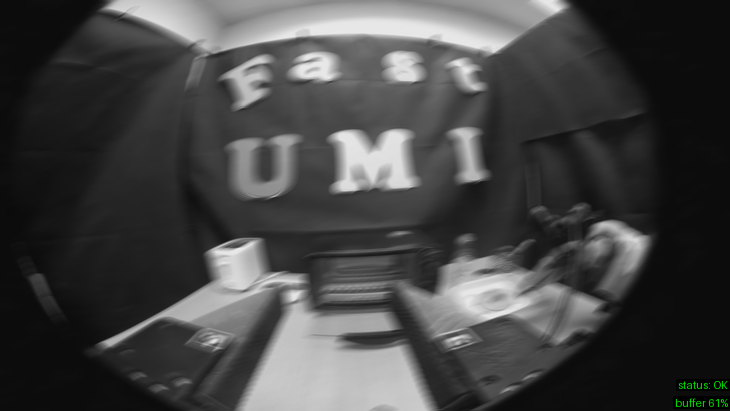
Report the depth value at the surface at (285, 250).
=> 0.853 metres
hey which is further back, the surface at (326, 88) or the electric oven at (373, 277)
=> the surface at (326, 88)
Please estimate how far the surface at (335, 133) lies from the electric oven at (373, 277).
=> 0.658 metres
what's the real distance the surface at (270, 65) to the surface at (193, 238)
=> 1.030 metres
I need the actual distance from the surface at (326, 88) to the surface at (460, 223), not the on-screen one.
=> 0.923 metres
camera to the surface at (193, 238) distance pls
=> 0.760 metres
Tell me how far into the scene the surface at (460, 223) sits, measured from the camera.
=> 0.920 metres
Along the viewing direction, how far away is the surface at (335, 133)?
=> 0.868 metres
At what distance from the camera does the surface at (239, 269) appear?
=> 0.570 metres
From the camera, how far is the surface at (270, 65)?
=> 0.795 metres
